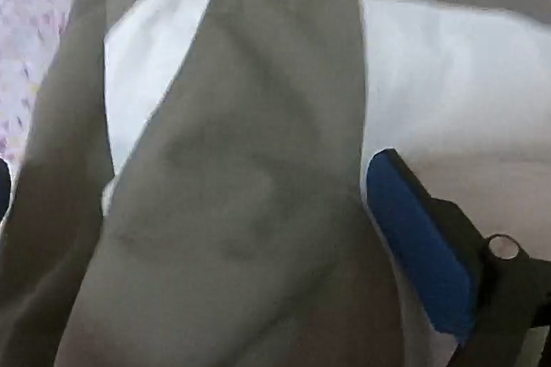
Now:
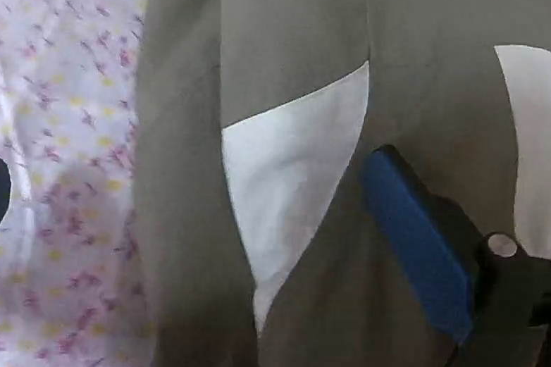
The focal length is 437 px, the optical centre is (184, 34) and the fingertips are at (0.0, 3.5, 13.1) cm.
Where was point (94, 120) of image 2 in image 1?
[30, 72]
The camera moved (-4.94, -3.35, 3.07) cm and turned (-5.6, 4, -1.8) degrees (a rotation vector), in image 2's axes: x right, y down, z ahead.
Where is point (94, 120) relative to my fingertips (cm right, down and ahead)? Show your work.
In image 1: (30, 72)
Lens distortion: too large to triangulate
Estimated depth ≈ 14.8 cm
Right of the camera = (x − centre x) × depth ÷ focal length = (94 − 184) × 14.8 ÷ 437 = -3.0 cm
Down from the camera = (y − centre y) × depth ÷ focal length = (120 − 34) × 14.8 ÷ 437 = 2.9 cm
From the fingertips = (right, down, depth) − fingertips = (-3.0, 2.9, 14.8) − (0.0, 3.5, 13.1) = (-3.0, -0.6, 1.7) cm
If I closed now, would that point be between the fingertips? no
